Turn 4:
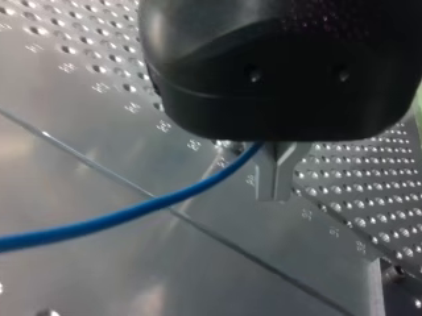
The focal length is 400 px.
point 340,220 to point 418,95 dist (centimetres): 44.3
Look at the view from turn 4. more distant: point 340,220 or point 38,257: point 340,220
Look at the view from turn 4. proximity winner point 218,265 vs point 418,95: point 218,265
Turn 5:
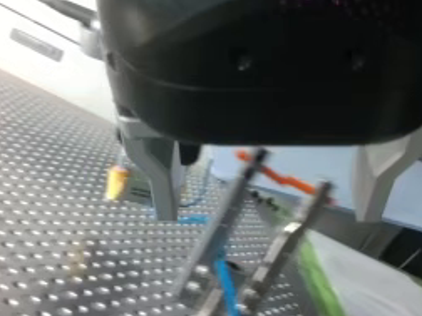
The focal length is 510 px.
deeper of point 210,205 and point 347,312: point 210,205
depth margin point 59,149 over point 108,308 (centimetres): 24.1
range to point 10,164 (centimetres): 48.0
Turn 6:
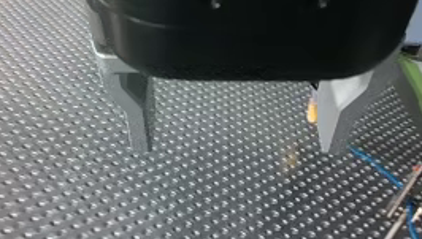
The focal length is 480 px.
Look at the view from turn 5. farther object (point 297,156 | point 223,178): point 297,156
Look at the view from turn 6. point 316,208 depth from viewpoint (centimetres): 57.6
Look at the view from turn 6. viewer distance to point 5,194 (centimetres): 48.4
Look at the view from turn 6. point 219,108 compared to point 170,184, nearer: point 170,184
